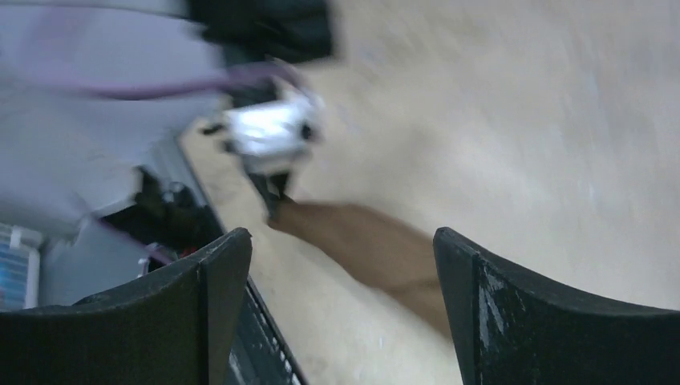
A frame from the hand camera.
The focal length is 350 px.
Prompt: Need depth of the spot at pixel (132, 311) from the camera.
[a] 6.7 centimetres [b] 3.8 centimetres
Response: a

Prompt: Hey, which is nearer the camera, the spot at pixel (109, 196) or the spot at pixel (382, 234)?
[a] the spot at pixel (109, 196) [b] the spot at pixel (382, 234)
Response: b

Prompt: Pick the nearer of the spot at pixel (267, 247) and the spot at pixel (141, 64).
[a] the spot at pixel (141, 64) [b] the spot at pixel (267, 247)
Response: b

